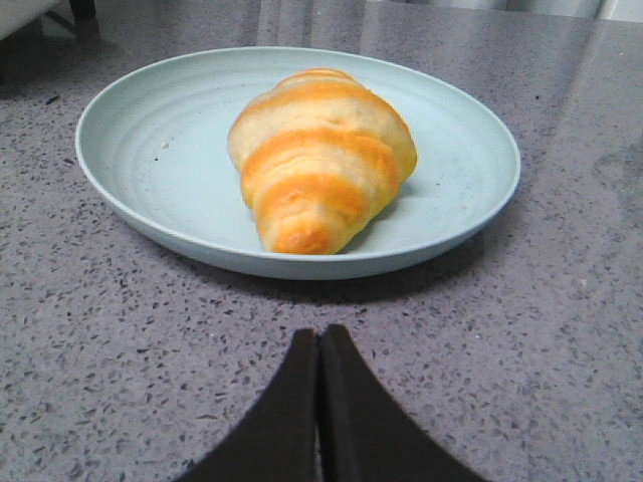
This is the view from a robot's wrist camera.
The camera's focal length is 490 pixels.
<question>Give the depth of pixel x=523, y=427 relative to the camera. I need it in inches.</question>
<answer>Maybe 5.9 inches.</answer>
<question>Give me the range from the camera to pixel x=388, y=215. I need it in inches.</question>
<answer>It's about 8.8 inches away.</answer>
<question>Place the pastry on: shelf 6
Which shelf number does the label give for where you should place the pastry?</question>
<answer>The label says shelf 6.</answer>
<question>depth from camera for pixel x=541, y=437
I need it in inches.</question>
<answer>The camera is 5.8 inches from pixel x=541, y=437.</answer>
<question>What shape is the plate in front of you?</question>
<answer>The plate is round.</answer>
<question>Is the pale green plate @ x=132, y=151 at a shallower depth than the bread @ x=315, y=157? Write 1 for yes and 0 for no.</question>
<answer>0</answer>
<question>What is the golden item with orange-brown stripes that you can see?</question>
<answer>A croissant</answer>
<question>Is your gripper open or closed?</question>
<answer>It looks closed.</answer>
